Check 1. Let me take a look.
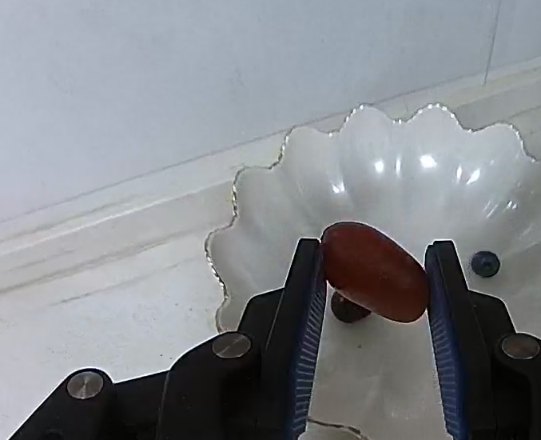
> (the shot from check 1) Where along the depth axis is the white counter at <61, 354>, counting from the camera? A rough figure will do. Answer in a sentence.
The camera is 364 mm from the white counter at <61, 354>.
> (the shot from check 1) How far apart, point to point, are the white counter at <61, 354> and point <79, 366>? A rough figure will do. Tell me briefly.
Best guess: 20 mm.
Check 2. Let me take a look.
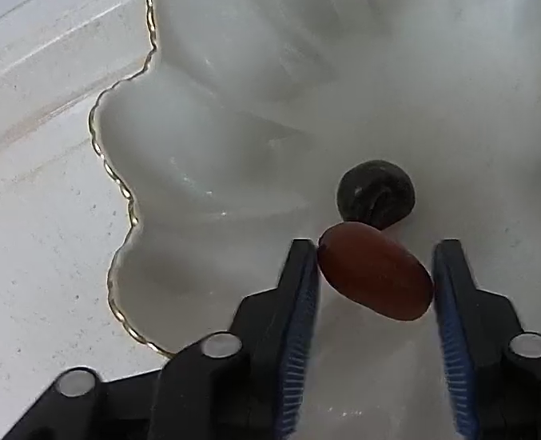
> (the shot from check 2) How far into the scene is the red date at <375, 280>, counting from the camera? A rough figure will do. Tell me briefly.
Approximately 117 mm.
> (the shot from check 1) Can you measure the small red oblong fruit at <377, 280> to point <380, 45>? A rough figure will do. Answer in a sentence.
I get 308 mm.
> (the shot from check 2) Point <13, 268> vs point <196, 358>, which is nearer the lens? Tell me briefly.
Point <196, 358>, it seems.
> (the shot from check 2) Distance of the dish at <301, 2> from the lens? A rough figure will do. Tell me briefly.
Estimated at 209 mm.
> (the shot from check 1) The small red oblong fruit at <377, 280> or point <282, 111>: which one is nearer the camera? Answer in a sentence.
The small red oblong fruit at <377, 280> is nearer the lens.
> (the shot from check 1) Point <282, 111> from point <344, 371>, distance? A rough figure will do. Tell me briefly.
roughly 207 mm
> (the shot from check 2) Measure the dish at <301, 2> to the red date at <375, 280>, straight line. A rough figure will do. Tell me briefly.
Estimated: 147 mm.
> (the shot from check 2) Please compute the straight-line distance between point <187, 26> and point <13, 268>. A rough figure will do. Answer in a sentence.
It comes to 155 mm.
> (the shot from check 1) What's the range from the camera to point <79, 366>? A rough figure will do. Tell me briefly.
Close to 357 mm.
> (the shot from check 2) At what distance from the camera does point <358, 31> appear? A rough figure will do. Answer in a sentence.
It's about 220 mm away.
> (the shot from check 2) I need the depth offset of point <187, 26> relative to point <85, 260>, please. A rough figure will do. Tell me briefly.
Approximately -43 mm.
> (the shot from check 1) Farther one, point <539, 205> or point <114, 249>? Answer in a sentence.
Point <114, 249> is farther.
